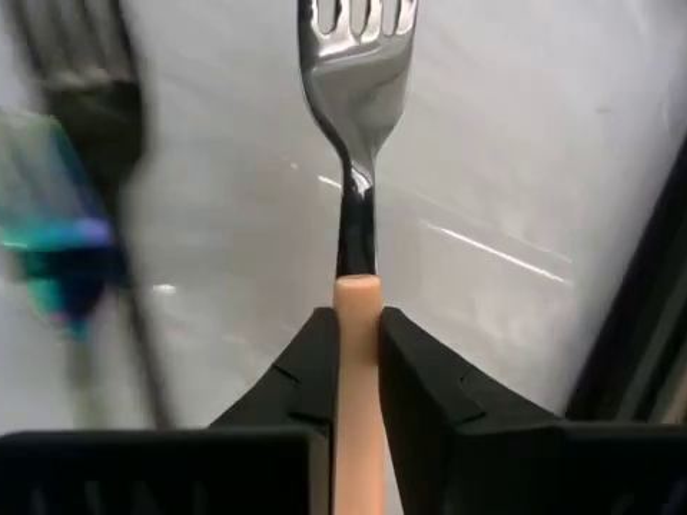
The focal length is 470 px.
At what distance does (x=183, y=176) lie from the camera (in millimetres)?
123

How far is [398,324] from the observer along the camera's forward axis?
96 millimetres

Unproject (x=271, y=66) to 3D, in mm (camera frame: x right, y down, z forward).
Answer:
(-19, -51, 123)

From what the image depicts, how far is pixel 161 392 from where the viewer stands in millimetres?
132

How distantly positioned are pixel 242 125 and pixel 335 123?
0.027m

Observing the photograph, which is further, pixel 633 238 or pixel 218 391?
pixel 633 238

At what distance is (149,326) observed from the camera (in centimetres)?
12.8

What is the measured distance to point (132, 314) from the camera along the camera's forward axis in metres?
0.126

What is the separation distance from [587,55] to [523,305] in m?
0.080

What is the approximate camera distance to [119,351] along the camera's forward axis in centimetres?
12.7

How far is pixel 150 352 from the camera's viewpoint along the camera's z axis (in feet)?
0.423

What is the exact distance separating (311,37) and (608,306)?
0.131 metres

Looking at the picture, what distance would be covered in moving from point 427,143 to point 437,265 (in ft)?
0.120

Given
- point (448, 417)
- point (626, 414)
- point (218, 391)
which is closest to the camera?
point (448, 417)

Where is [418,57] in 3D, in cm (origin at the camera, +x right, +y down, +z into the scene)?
(2.1, -5.7, 13.3)

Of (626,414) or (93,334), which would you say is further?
(626,414)

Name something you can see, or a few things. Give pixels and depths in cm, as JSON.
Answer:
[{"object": "orange-handled fork", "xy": [355, 215], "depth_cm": 11.5}]

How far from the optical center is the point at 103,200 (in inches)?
4.70
